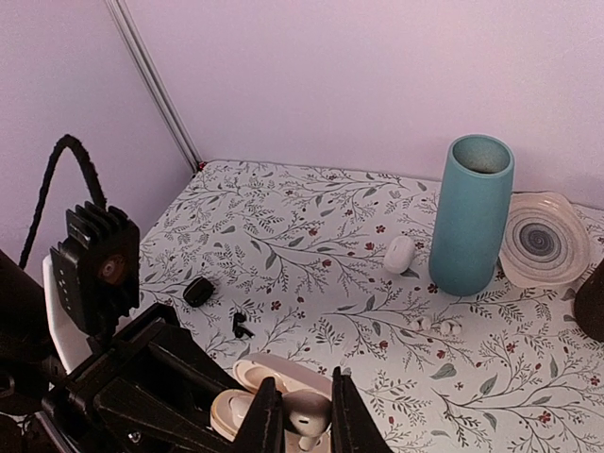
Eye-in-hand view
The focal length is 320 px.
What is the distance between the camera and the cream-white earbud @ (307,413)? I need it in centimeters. 7.6cm
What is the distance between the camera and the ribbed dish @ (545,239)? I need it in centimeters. 41.1cm
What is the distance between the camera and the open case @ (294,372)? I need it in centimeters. 12.5cm
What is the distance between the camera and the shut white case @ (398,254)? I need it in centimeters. 46.0cm
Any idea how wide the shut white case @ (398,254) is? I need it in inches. 1.7in
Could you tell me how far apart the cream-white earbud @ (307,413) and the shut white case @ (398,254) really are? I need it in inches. 16.1in
